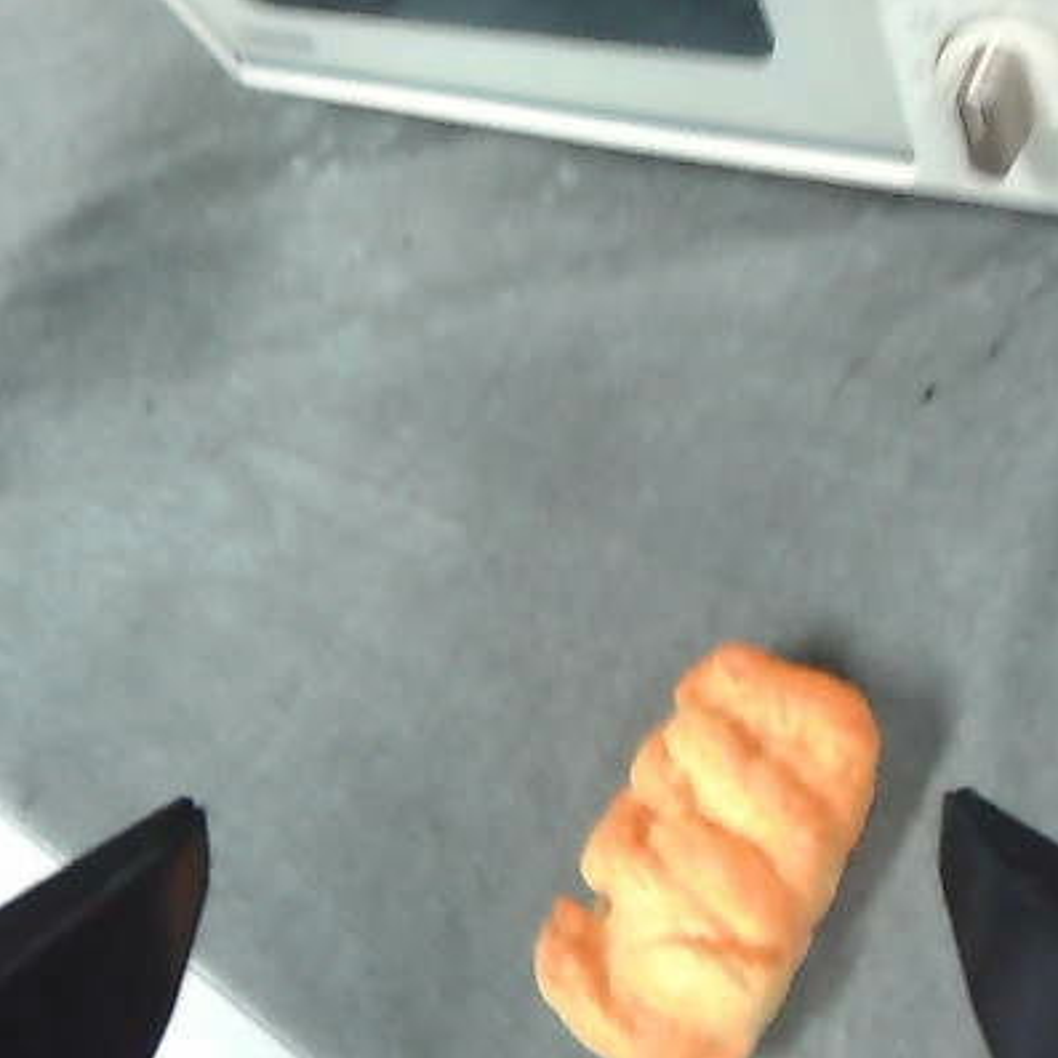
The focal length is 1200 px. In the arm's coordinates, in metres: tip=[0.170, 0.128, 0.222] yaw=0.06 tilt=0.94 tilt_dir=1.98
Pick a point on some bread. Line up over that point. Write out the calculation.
Bread: at (715, 856)
Spot straight below the gripper: (932, 1040)
Offset right in the image ~ -0.037 m
Offset up in the image ~ 0.036 m
Image right, in the arm's axes = (cos(yaw), sin(yaw)) = (cos(0.06), sin(0.06)) = (0.998, 0.060)
Image up, in the arm's axes = (-sin(yaw), cos(yaw)) = (-0.060, 0.998)
Move = offset right * image right + offset up * image up = -0.037 * (0.998, 0.060) + 0.036 * (-0.060, 0.998) = (-0.039, 0.034) m
New position = tip + move = (0.170, 0.128) + (-0.039, 0.034) = (0.131, 0.162) m
Distance to move = sqrt((-0.039)**2 + 0.034**2) = 0.052 m
Lined up to begin with (within 0.02 m)? 0.052 >= 0.02, so no
